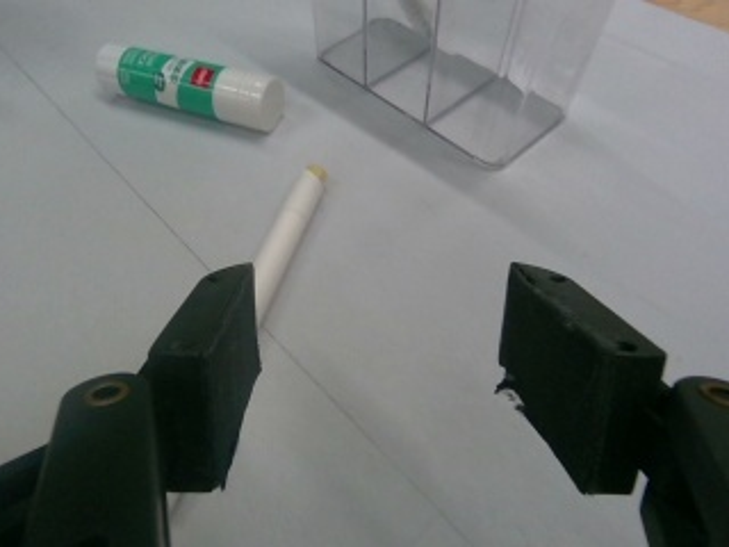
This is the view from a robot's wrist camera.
In image terms, the vertical direction the white stick at (295,215) must move to reach the green-and-white glue stick at (231,96) is up.
With respect to the white stick at (295,215), the green label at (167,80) is positioned to the left in the frame.
Toward the white stick at (295,215), the green label must move in the image in this vertical direction: down.
